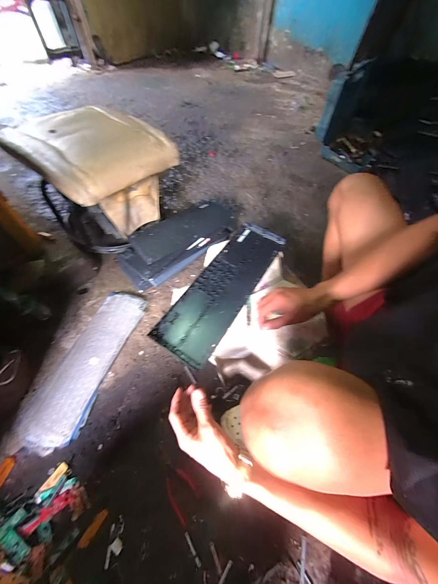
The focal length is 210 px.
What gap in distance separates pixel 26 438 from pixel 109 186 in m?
0.737

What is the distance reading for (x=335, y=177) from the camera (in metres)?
1.249

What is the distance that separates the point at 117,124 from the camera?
762 mm

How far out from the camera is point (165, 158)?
741 mm

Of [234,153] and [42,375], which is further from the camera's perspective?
[234,153]

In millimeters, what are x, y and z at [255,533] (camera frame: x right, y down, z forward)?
(85, 559, 485)

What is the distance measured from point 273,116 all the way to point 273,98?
30.9 cm

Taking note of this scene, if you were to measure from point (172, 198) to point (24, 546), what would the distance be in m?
1.280

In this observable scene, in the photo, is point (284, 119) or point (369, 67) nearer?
point (369, 67)

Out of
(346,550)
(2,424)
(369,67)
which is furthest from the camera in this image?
(369,67)

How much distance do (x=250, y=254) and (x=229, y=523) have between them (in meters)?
0.670

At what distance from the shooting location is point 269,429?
18.4 centimetres

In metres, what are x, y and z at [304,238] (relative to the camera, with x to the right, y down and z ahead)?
(0.420, -0.263, 1.028)

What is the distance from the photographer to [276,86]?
1.912m

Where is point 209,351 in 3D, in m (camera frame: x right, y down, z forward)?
(-0.022, 0.134, 0.472)

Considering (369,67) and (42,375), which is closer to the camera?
(42,375)

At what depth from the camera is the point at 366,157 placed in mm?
1278

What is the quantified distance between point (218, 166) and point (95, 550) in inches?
64.48

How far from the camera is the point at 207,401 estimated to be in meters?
0.364

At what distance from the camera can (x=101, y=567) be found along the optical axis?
452 mm

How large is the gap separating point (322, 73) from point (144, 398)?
2778 millimetres

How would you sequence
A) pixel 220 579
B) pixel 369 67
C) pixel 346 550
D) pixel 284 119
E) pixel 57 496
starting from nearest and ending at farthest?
1. pixel 346 550
2. pixel 220 579
3. pixel 57 496
4. pixel 369 67
5. pixel 284 119

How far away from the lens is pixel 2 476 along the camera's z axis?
1.662 feet
